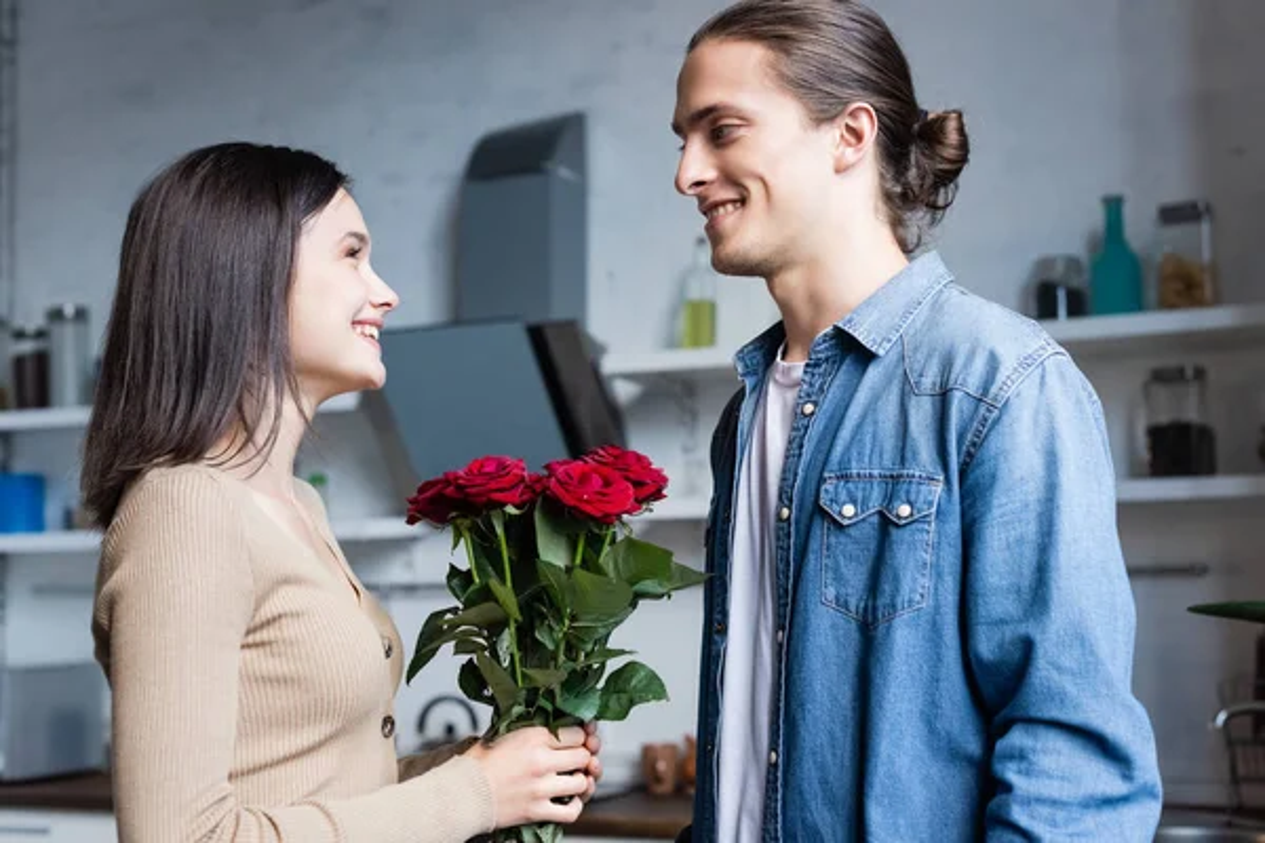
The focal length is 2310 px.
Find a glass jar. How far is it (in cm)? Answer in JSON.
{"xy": [1179, 422], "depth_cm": 474.9}
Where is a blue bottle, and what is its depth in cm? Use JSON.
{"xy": [1116, 266], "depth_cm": 480.8}
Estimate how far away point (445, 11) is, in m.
5.761
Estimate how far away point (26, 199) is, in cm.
632.9
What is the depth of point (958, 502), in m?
2.748
